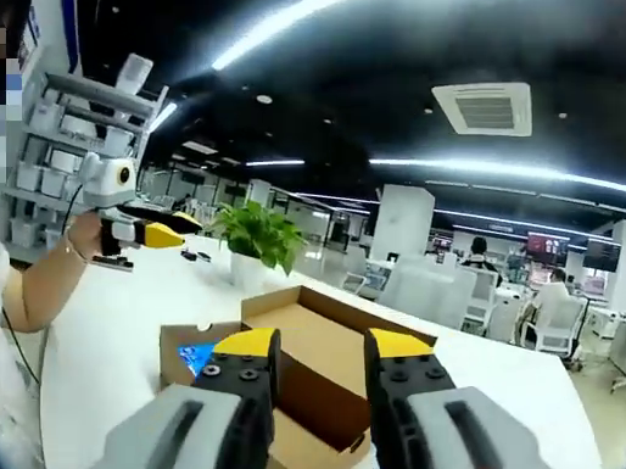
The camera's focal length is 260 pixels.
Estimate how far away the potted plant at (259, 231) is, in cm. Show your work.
True size ~ 25.2 cm
Opposite edges: (249, 201), (271, 268)
Apparent size = sqrt((271 - 249)**2 + (268 - 201)**2) = 71 px
Distance from the camera = focal length * true size / apparent size = 260 * 25.2 / 71 = 92.3 cm
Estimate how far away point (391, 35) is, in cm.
168.1
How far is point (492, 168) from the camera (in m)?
3.046
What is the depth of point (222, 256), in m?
1.352
